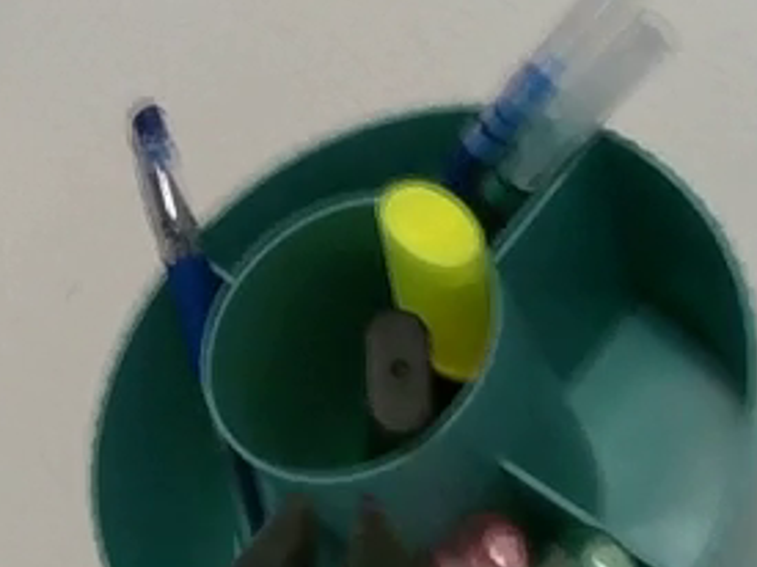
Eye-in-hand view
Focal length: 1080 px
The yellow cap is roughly 0.02m across.
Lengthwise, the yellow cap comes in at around 0.04m.
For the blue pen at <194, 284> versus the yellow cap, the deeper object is the blue pen.
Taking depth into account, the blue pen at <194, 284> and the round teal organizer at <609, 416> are 0.11m apart.
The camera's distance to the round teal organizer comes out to 0.28m.
